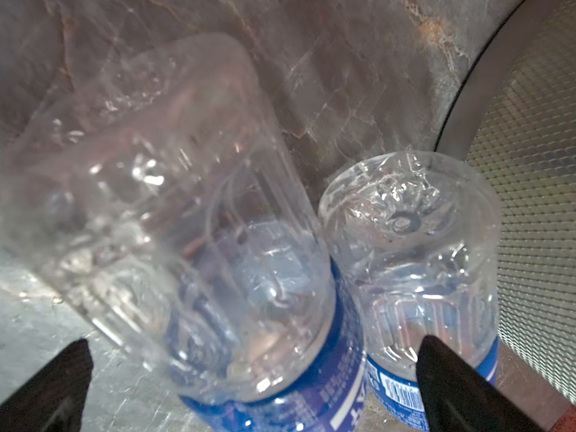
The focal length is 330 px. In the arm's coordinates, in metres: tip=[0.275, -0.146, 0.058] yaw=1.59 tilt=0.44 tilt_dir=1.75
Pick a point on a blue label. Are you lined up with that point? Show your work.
Blue label: pixel (288, 426)
Where the gripper would land: (250, 359)
Gap right in the picture: about 0.007 m
Gap up in the picture: about -0.015 m
Picture right, in the arm's axes = (cos(yaw), sin(yaw)) = (cos(1.59), sin(1.59)) = (-0.019, 1.000)
Picture up, in the arm's axes = (-sin(yaw), cos(yaw)) = (-1.000, -0.019)
Move = gap right * picture right + gap up * picture up = 0.007 * (-0.019, 1.000) + (-0.015) * (-1.000, -0.019) = (0.015, 0.007) m
Target = tip + move = (0.275, -0.146) + (0.015, 0.007) = (0.290, -0.139) m
Distance to move = sqrt(0.015^2 + 0.007^2) = 0.017 m
Lined up (within 0.02 m)? 0.017 < 0.02, so yes
